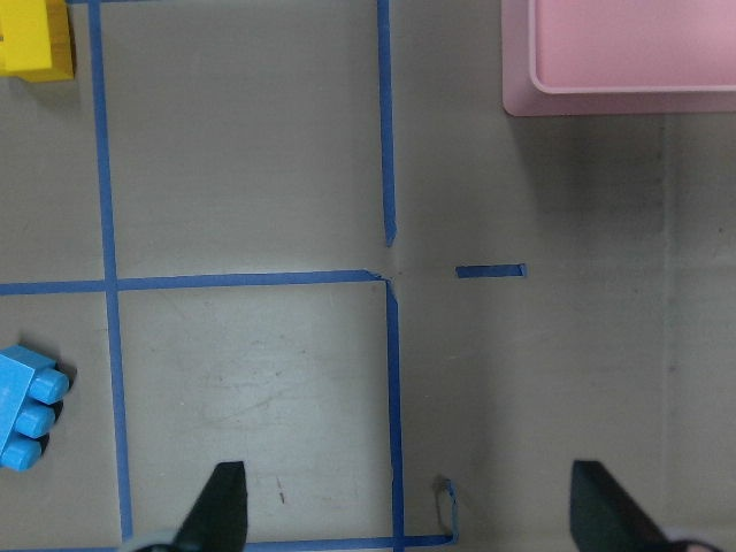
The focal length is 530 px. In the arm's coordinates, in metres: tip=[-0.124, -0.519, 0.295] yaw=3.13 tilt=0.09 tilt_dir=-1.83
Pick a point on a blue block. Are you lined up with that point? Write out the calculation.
Blue block: at (31, 382)
Where the gripper would land: (380, 337)
Offset right in the image: about -0.285 m
Offset up in the image: about -0.026 m
Image right, in the arm's axes = (cos(yaw), sin(yaw)) = (cos(3.13), sin(3.13)) = (-1.000, 0.012)
Image up, in the arm's axes = (-sin(yaw), cos(yaw)) = (-0.012, -1.000)
Move = offset right * image right + offset up * image up = -0.285 * (-1.000, 0.012) + (-0.026) * (-0.012, -1.000) = (0.285, 0.023) m
Target = tip + move = (-0.124, -0.519) + (0.285, 0.023) = (0.161, -0.496) m
Distance to move = sqrt(0.285^2 + 0.023^2) = 0.286 m
Lined up (within 0.02 m)? 0.286 >= 0.02, so no
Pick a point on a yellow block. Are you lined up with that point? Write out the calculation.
Yellow block: at (35, 25)
Where the gripper would land: (380, 337)
Offset right in the image: about -0.264 m
Offset up in the image: about 0.254 m
Image right, in the arm's axes = (cos(yaw), sin(yaw)) = (cos(3.13), sin(3.13)) = (-1.000, 0.012)
Image up, in the arm's axes = (-sin(yaw), cos(yaw)) = (-0.012, -1.000)
Move = offset right * image right + offset up * image up = -0.264 * (-1.000, 0.012) + 0.254 * (-0.012, -1.000) = (0.261, -0.257) m
Target = tip + move = (-0.124, -0.519) + (0.261, -0.257) = (0.137, -0.776) m
Distance to move = sqrt(0.261^2 + (-0.257)^2) = 0.366 m
Lined up (within 0.02 m)? 0.366 >= 0.02, so no
